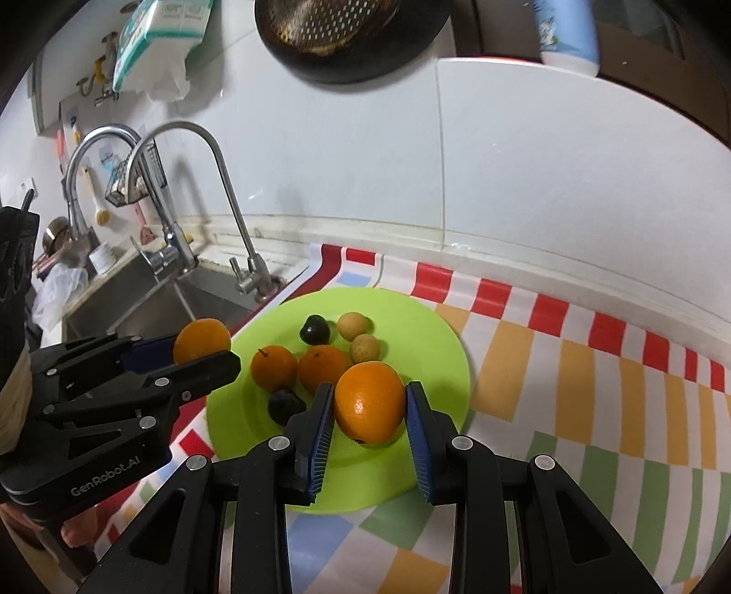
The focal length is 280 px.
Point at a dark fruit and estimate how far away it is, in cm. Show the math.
Position in the image: (315, 331)
Edges: (299, 331), (329, 328)
Apparent size = sqrt((329 - 299)^2 + (331 - 328)^2) = 30 px
Actual size ≈ 2.7 cm
Distance from the camera = focal length * actual size / apparent size = 280 * 2.7 / 30 = 25.2 cm
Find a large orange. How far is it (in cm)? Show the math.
Position in the image: (369, 392)
Edges: (334, 402), (405, 402)
Apparent size = 405 - 334 = 71 px
Actual size ≈ 2.8 cm
Distance from the camera = focal length * actual size / apparent size = 280 * 2.8 / 71 = 11.0 cm
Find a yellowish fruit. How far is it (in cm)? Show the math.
Position in the image: (354, 324)
Edges: (339, 332), (365, 317)
Apparent size = sqrt((365 - 339)^2 + (332 - 317)^2) = 30 px
Actual size ≈ 2.8 cm
Distance from the camera = focal length * actual size / apparent size = 280 * 2.8 / 30 = 26.1 cm
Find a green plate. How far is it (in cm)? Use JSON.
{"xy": [420, 345], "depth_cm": 23.5}
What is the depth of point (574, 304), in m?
0.235
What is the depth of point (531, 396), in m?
0.194
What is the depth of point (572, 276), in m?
0.232
